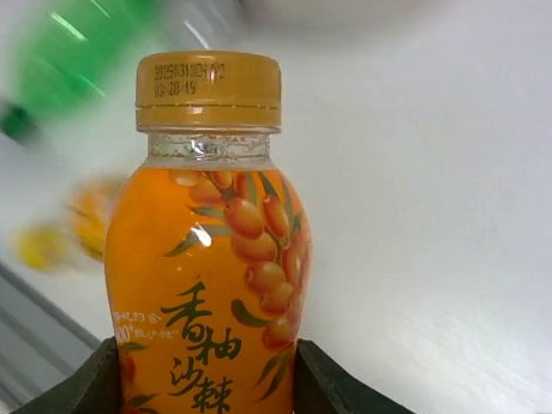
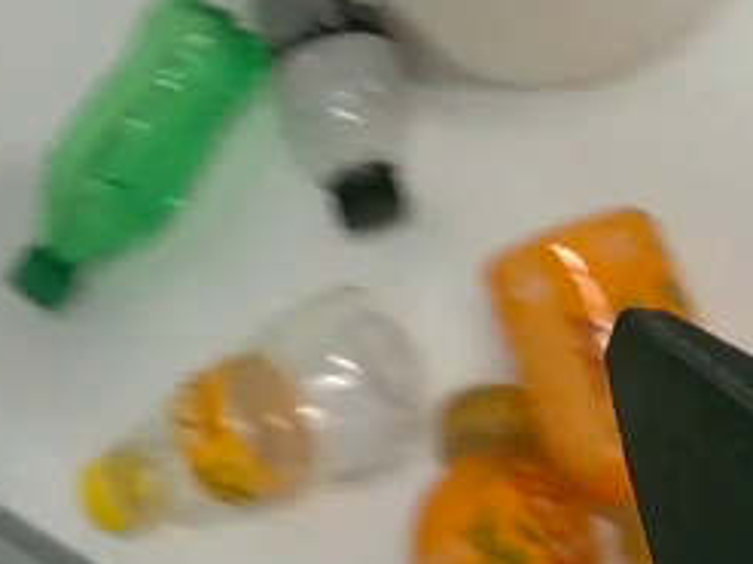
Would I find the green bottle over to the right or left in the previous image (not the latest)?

left

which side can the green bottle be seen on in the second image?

left

